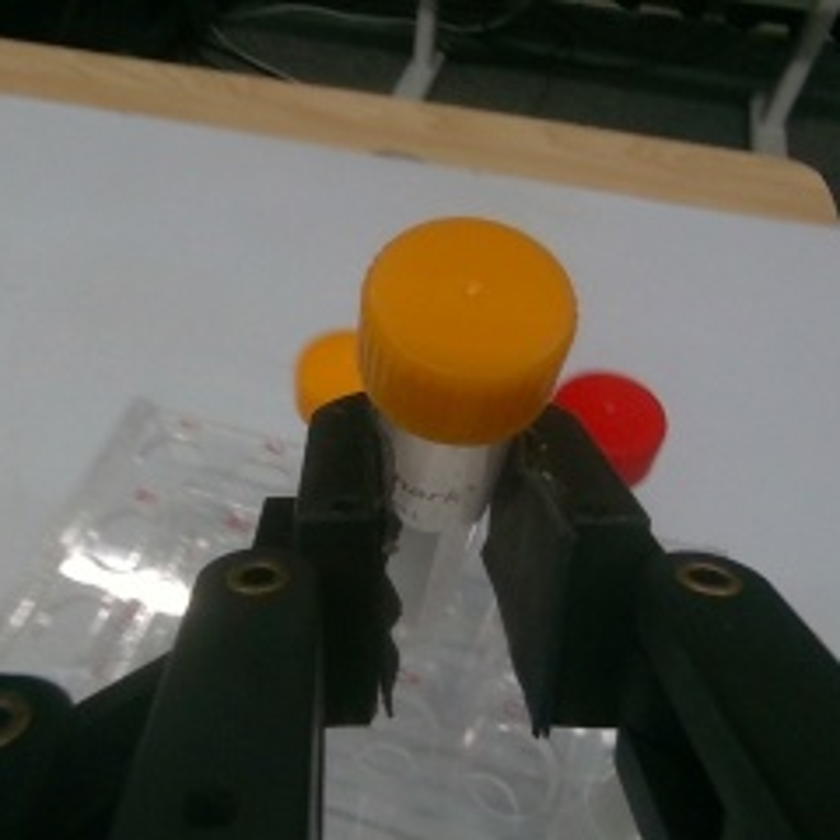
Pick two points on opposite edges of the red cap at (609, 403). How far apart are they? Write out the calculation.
True size: about 1.9 cm
Edges: (584, 375), (653, 454)
Size in pixels = sqrt((653 - 584)^2 + (454 - 375)^2) = 105 px
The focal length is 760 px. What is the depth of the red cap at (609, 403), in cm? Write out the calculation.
Distance = focal length * true size / size in pixels = 760 * 1.9 / 105 = 13.8 cm
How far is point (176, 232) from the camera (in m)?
0.362
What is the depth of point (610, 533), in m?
0.072
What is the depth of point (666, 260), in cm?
35.8
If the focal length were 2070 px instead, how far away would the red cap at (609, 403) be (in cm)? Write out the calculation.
Distance = focal length * true size / size in pixels = 2070 * 1.9 / 105 = 37.5 cm
